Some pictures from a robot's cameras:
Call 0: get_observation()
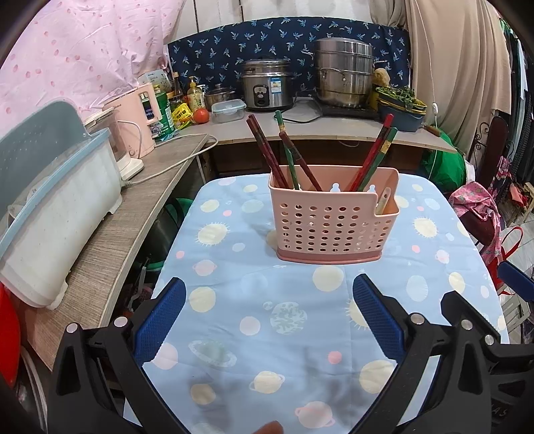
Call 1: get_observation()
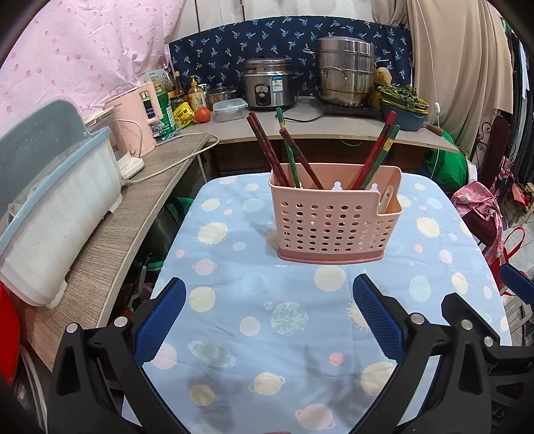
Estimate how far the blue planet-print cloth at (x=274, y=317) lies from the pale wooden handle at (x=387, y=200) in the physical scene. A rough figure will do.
10in

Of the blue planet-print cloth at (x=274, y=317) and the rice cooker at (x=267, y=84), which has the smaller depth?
the blue planet-print cloth

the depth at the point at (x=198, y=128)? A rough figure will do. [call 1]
32in

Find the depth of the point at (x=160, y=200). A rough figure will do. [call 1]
16in

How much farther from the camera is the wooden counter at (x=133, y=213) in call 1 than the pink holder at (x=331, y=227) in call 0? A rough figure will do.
4in

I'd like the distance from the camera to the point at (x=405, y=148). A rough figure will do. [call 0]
29in

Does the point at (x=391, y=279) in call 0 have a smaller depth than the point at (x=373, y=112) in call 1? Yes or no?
yes

